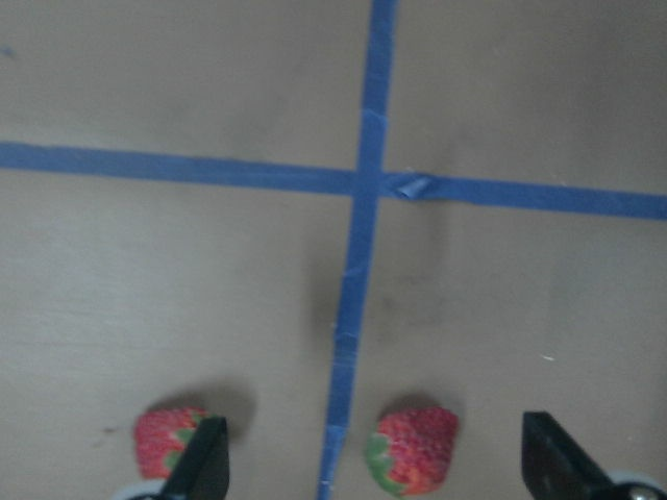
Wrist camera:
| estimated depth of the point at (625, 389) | 21 cm. |
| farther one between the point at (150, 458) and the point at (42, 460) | The point at (42, 460). |
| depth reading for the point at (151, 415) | 19 cm. |
